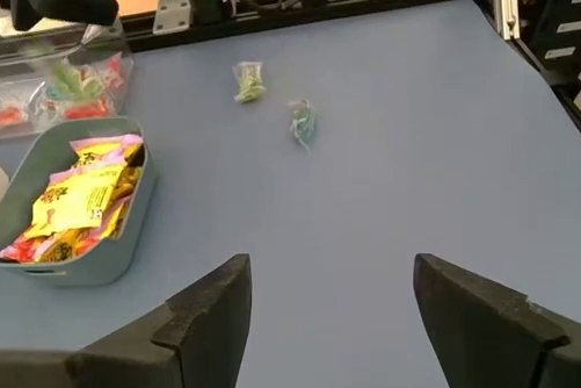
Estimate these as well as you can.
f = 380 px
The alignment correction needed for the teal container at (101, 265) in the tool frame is 0.166m to the left and 0.084m down.
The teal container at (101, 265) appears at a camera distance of 0.294m.
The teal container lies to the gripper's left.
